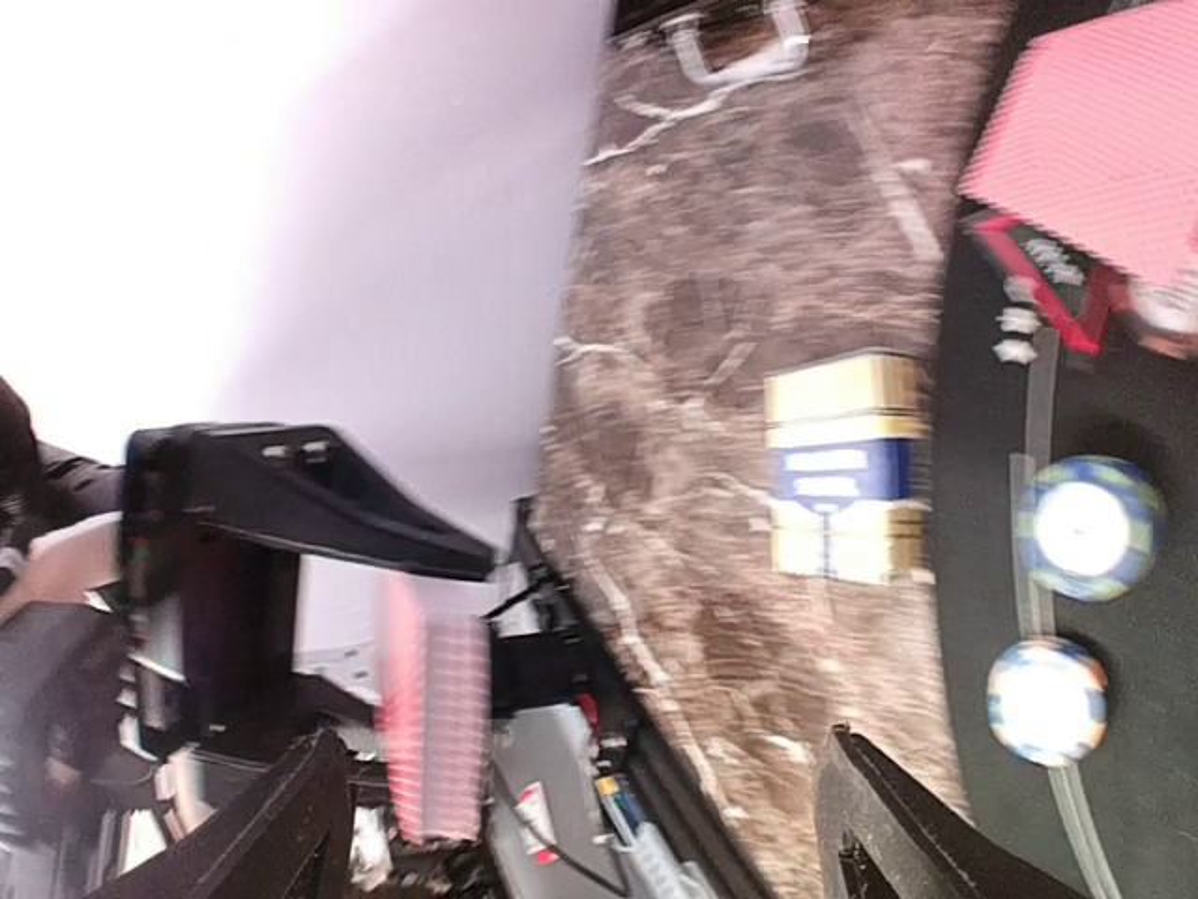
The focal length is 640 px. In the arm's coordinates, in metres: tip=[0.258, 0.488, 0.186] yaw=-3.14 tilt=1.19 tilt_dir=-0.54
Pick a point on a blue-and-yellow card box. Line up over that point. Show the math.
Blue-and-yellow card box: pixel (847, 422)
Going straight down, the gripper lands at: (1060, 617)
Gap right in the image ≈ -0.085 m
Gap up in the image ≈ 0.070 m
Image right, in the arm's axes = (cos(yaw), sin(yaw)) = (cos(-3.14), sin(-3.14)) = (-1.000, -0.002)
Image up, in the arm's axes = (-sin(yaw), cos(yaw)) = (0.002, -1.000)
Move = gap right × image right + gap up × image up = -0.085 × (-1.000, -0.002) + 0.070 × (0.002, -1.000) = (0.085, -0.070) m
Goal = tip + move = (0.258, 0.488) + (0.085, -0.070) = (0.343, 0.418) m
Distance to move = √(0.085² + (-0.070)²) = 0.110 m
Already lined up (within 0.02 m)? 0.110 ≥ 0.02, so no
